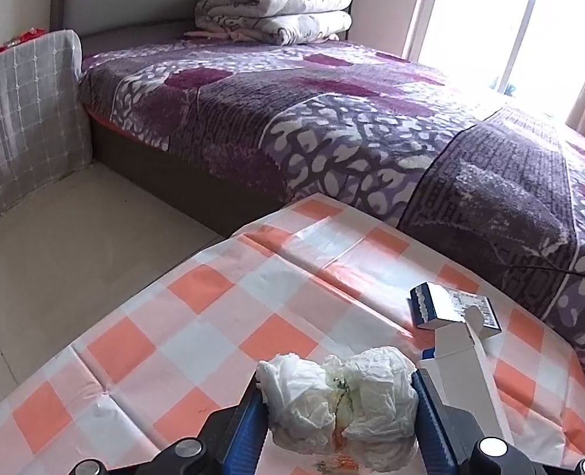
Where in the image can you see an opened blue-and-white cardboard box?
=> (x=455, y=309)
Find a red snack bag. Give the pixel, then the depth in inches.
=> Red snack bag not found.
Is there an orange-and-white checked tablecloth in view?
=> Yes.
